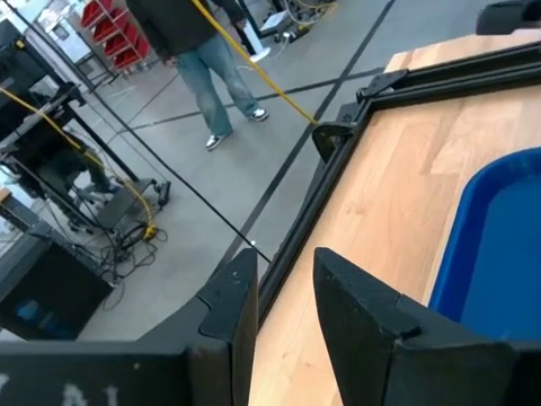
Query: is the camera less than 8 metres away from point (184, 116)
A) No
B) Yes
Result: B
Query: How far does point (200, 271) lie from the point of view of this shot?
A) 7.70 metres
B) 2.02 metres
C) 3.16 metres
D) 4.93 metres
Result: B
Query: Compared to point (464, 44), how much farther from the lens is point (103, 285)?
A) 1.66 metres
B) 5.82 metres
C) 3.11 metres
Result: A
